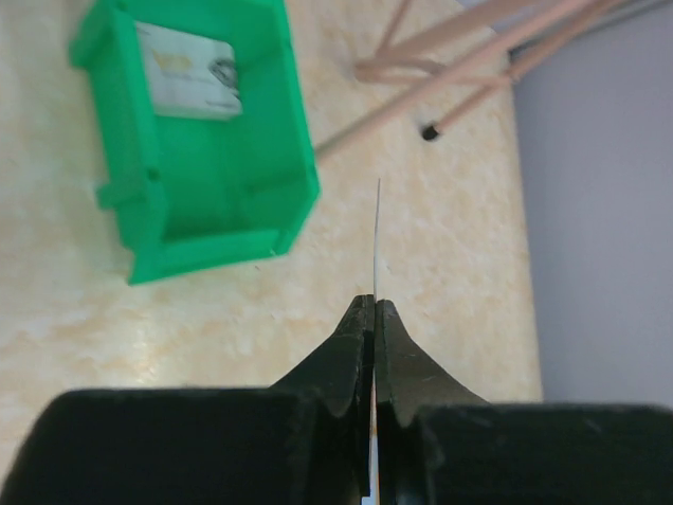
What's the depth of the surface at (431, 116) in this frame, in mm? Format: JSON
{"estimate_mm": 585}
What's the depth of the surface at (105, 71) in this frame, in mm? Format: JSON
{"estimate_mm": 283}
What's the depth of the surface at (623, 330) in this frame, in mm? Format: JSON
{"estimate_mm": 696}
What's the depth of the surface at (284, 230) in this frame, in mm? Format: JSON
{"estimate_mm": 340}
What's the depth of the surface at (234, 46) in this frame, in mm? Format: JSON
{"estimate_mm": 350}
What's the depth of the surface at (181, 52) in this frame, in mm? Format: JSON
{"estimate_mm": 325}
